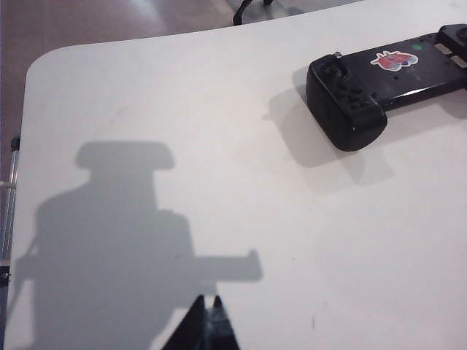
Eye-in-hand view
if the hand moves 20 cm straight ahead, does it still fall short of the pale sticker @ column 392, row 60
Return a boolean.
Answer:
True
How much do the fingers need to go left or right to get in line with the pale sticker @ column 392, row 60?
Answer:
171 mm to the right.
